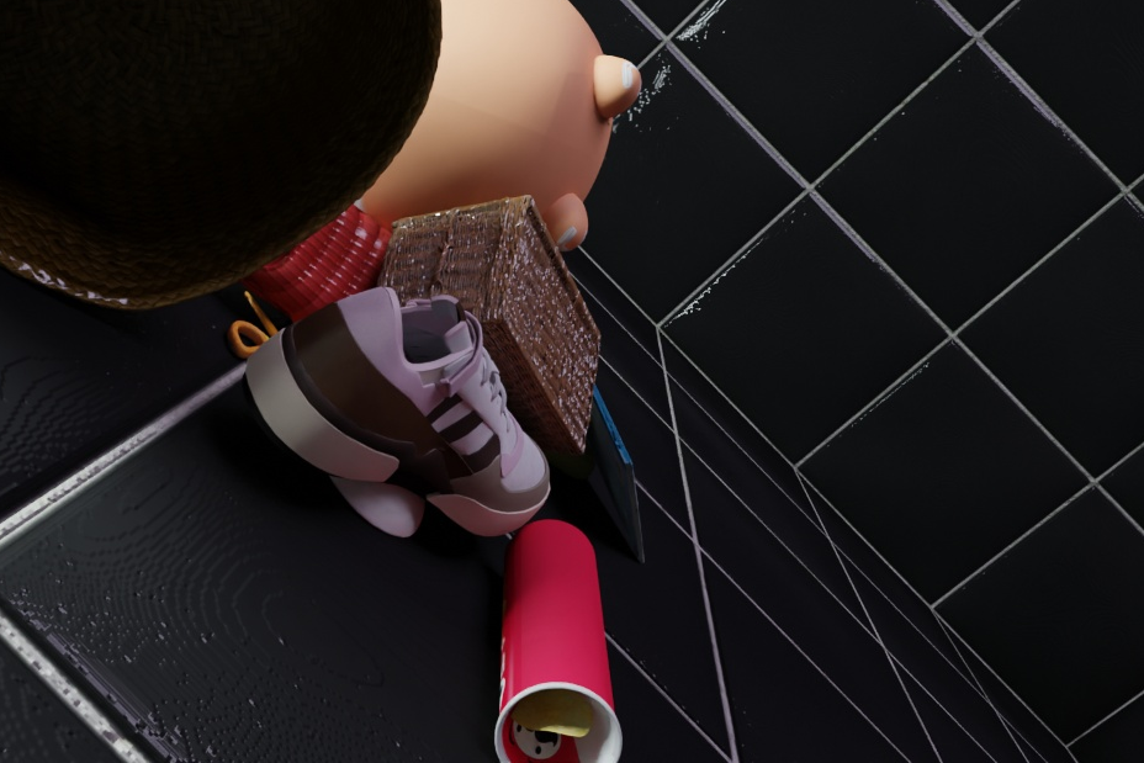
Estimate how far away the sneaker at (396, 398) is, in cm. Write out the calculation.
Edges: (361, 291), (483, 535)
Physical size parallel to the image plane ≈ 17.9 cm
Apparent size = √((483 - 361)² + (535 - 291)²) = 273 px
Focal length ≈ 1130 px
Depth = focal length × physical size / apparent size = 1130 × 17.9 / 273 = 74.1 cm
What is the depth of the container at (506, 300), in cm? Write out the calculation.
Edges: (393, 223), (589, 421)
Physical size parallel to the image plane ≈ 21.2 cm
Apparent size = √((589 - 393)² + (421 - 223)²) = 279 px
Depth = focal length × physical size / apparent size = 1130 × 21.2 / 279 = 85.9 cm
